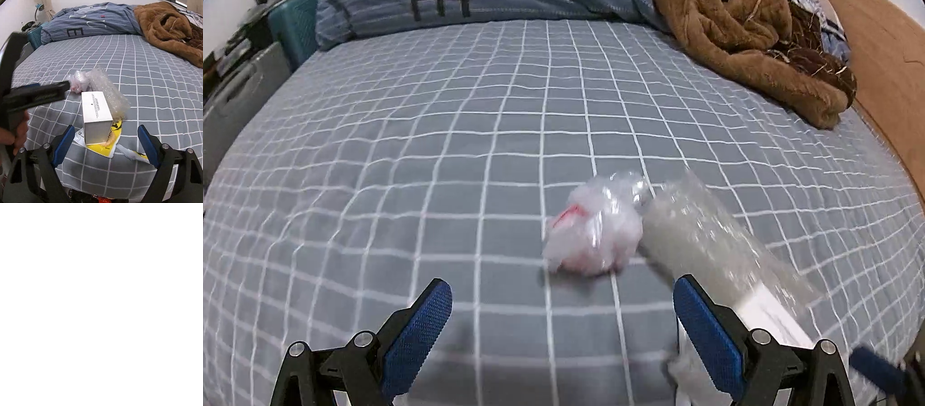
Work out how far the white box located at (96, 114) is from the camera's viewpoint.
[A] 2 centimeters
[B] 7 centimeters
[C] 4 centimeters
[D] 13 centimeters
D
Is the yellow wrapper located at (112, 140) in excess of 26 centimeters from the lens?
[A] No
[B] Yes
A
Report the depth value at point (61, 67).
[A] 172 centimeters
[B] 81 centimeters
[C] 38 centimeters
C
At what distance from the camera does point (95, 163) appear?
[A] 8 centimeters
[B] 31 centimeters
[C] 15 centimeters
C
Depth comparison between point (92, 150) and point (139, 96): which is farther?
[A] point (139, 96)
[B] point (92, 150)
A
